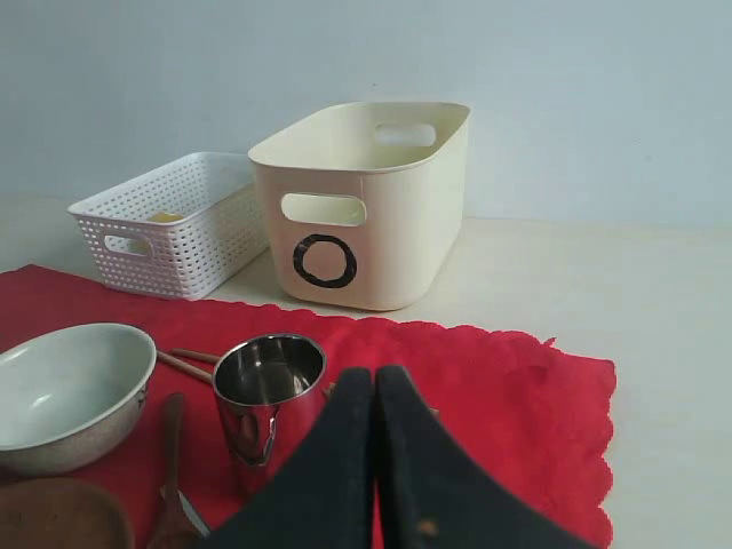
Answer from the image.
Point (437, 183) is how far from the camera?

50.5 cm or so.

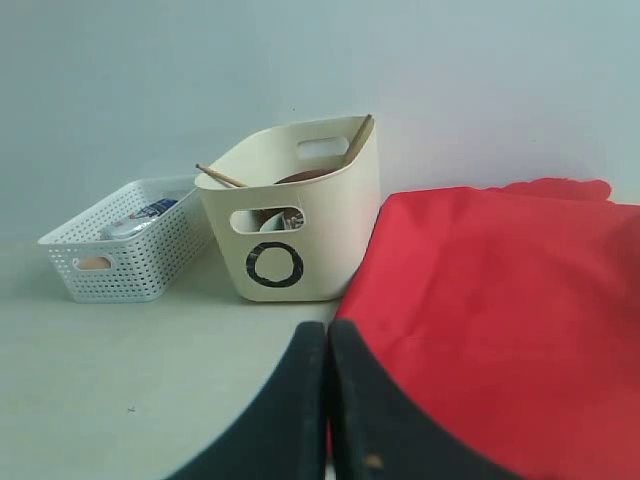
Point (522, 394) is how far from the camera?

34.3 cm or so.

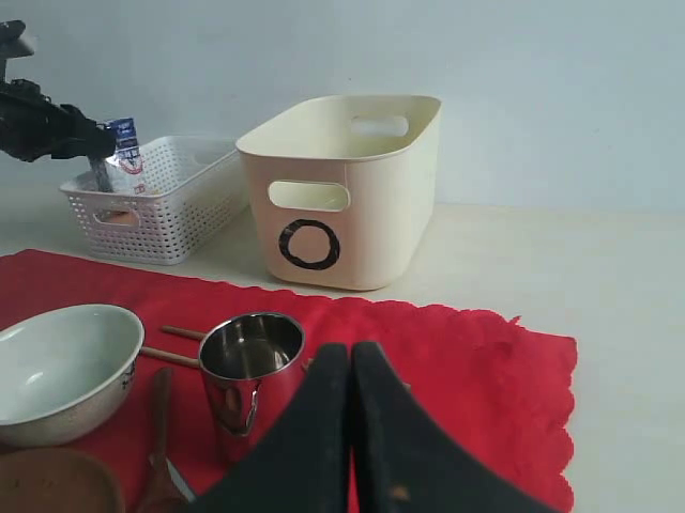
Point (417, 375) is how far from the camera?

40.0 cm or so.

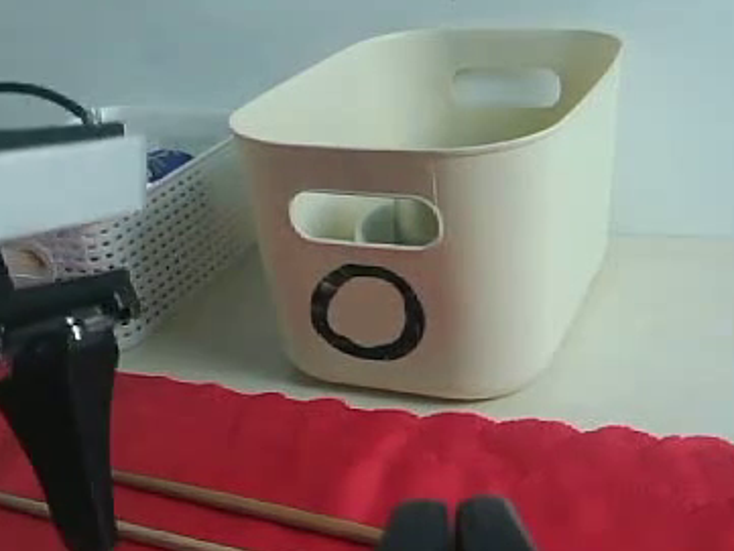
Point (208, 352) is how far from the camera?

57.8 cm or so.

